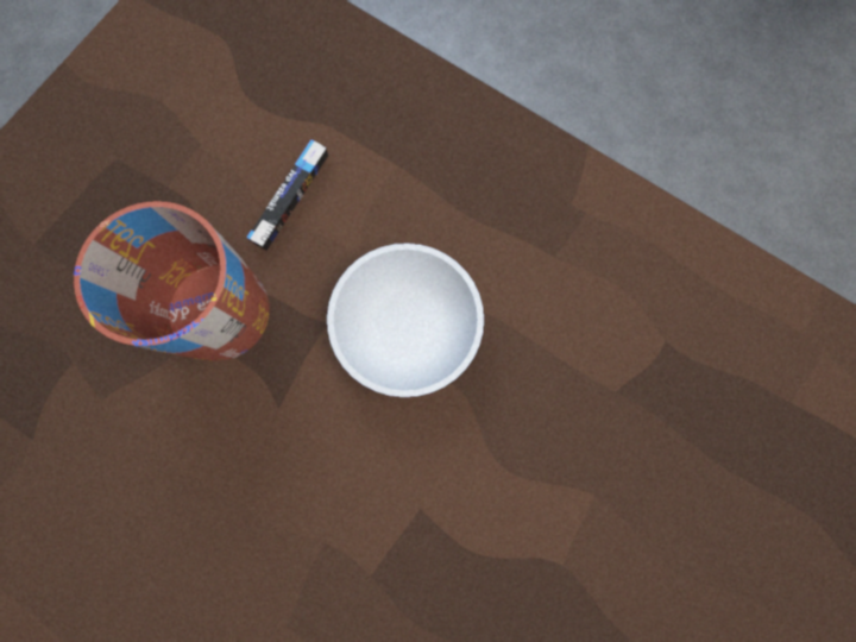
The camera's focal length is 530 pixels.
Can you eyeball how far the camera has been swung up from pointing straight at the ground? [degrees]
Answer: 11
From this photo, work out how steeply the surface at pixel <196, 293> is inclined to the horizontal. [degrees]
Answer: 0
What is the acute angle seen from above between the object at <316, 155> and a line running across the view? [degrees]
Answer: 61
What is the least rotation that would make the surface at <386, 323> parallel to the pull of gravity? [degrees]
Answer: 90
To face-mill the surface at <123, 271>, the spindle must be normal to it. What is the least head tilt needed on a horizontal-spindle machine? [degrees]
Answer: 2
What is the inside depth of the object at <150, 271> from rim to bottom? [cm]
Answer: 7.4
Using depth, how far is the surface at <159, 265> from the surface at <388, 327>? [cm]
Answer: 12.1
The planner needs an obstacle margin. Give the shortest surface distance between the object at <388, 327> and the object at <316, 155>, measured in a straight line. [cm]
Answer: 5.4
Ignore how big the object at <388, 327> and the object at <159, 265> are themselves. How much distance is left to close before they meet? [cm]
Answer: 3.6
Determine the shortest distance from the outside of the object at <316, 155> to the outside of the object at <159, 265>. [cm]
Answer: 1.5
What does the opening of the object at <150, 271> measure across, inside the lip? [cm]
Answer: 5.7
